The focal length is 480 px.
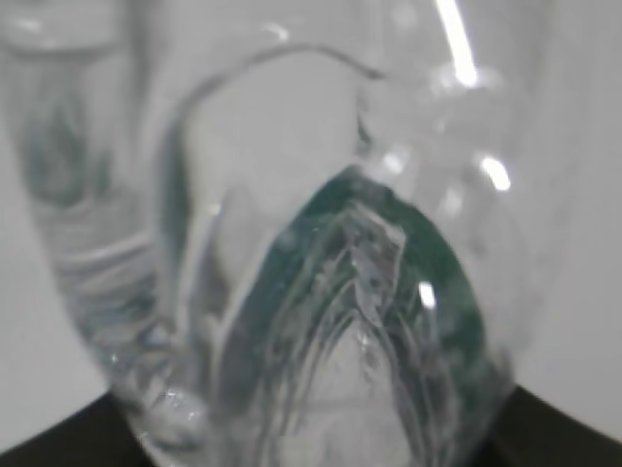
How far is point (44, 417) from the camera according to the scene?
282mm

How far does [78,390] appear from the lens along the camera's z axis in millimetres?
303

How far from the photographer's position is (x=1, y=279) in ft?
0.816

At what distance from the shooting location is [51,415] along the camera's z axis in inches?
11.27

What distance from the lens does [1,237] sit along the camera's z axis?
0.805 ft

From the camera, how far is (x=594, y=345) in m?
0.286

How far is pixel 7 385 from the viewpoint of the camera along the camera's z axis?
0.854 feet

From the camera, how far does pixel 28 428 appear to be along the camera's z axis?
0.274 m
